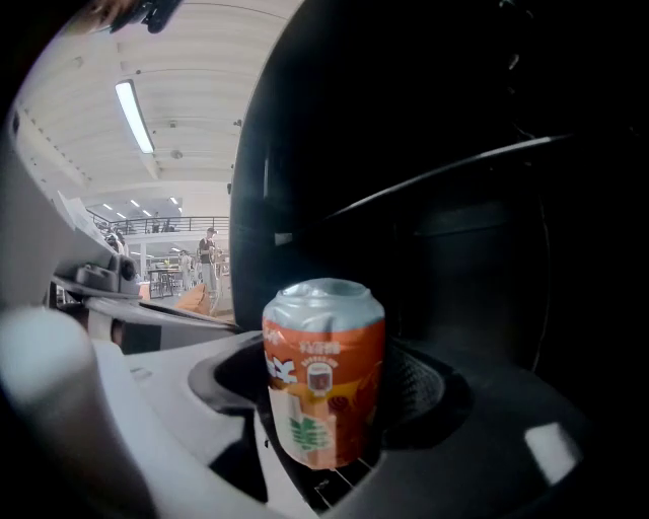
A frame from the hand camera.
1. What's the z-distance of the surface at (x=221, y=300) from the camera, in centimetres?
266.7 cm.
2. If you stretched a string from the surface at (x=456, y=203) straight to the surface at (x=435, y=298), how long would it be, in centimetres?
18.1 cm.
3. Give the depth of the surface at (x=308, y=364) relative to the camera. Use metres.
0.056 m.
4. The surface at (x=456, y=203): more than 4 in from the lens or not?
Yes.
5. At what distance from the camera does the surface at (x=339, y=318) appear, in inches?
2.4 in.
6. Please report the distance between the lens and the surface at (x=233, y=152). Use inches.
86.5 in.
